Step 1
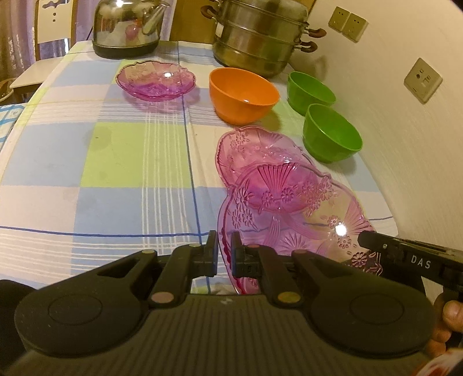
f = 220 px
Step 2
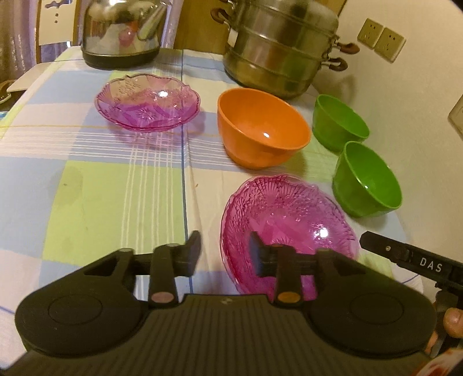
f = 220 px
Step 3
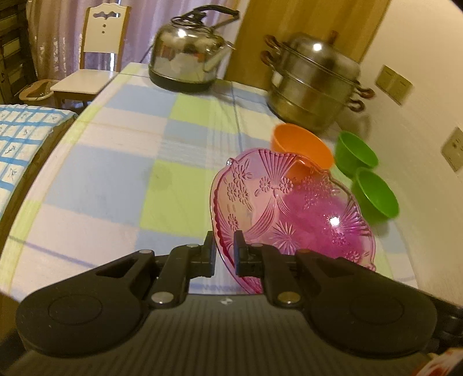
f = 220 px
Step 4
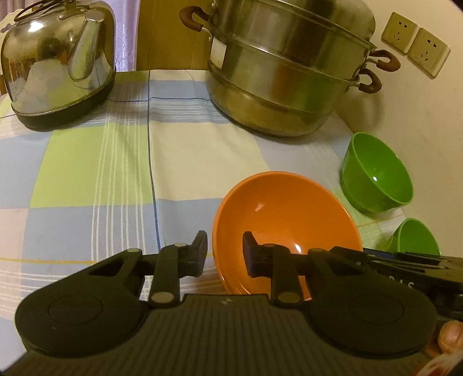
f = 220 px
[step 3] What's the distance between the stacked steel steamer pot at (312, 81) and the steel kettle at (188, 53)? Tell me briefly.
Somewhere around 0.353 meters.

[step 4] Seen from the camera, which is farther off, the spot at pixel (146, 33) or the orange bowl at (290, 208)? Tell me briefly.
The spot at pixel (146, 33) is deeper.

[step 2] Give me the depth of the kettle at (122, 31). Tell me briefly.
0.356 meters or so.

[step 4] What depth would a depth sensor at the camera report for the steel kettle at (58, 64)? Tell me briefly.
0.201 meters, roughly.

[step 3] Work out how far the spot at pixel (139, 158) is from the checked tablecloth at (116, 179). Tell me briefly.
That's roughly 0.066 meters.

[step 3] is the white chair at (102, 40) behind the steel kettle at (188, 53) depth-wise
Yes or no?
Yes

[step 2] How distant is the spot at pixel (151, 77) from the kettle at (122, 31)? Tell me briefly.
Roughly 0.159 meters in a straight line.

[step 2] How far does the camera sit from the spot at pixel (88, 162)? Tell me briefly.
0.259 meters or so.

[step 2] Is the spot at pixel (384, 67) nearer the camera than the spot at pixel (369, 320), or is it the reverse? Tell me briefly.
The spot at pixel (369, 320).

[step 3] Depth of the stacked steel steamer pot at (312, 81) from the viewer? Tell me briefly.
Its depth is about 0.520 meters.

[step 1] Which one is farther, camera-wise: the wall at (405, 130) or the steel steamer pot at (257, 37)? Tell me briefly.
The steel steamer pot is the farther one.

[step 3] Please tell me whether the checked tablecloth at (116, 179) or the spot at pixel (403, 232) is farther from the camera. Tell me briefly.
The spot at pixel (403, 232) sits farther back.

